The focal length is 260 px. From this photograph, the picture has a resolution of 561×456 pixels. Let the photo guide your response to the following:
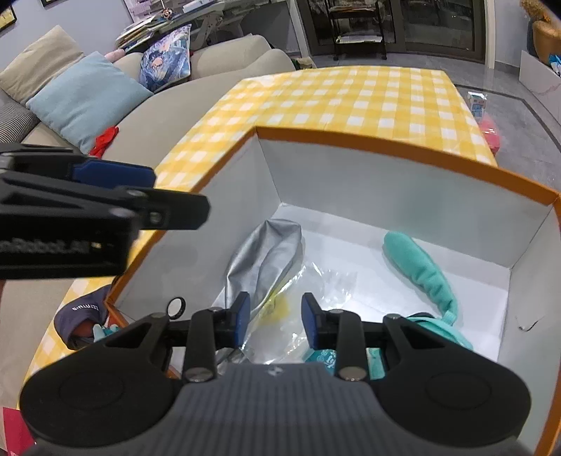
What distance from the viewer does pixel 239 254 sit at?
26.3 cm

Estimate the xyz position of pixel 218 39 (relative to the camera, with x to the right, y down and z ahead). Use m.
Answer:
(-0.441, -1.499, 1.552)

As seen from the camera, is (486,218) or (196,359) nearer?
(196,359)

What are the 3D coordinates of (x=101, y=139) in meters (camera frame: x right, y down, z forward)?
(-0.588, -0.327, 0.693)

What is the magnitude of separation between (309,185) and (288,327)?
14.1 centimetres

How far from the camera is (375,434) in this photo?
1.54 inches

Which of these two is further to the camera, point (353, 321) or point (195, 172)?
point (195, 172)

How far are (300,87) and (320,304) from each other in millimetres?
519

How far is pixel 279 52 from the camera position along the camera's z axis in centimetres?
98.1

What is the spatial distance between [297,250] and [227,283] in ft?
0.247

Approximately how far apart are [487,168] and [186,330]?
203mm

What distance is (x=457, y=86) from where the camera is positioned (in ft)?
3.762

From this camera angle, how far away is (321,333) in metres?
0.097

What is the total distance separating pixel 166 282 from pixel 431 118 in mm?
458

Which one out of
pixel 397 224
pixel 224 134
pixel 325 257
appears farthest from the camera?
pixel 224 134

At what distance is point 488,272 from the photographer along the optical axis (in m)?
0.190

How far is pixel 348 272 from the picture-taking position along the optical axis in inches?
9.70

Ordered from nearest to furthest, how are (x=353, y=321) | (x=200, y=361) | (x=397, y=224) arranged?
(x=200, y=361) → (x=353, y=321) → (x=397, y=224)

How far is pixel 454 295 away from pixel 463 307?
1.5 cm

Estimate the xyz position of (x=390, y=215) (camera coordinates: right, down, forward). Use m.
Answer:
(0.107, -0.020, 0.229)

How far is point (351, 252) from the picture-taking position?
257 mm

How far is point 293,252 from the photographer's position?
253 millimetres

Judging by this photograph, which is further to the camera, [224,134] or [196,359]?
[224,134]
